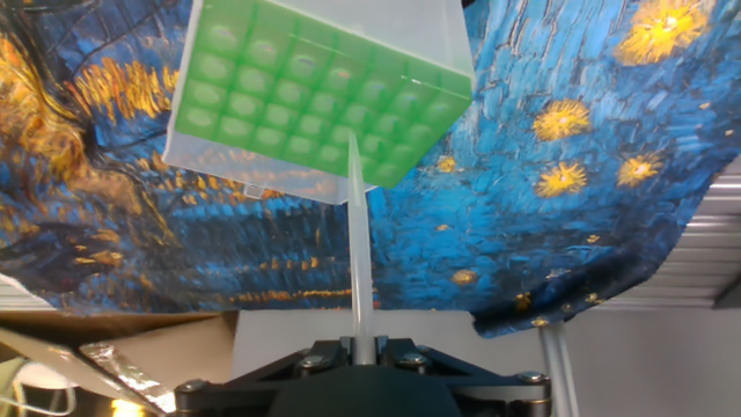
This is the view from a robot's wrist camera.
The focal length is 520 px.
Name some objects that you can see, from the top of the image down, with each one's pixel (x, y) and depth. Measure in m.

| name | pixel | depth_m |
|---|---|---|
| green tube rack | [266, 78] | 0.227 |
| starry night painting cloth | [592, 133] | 0.468 |
| cardboard box | [141, 359] | 1.308 |

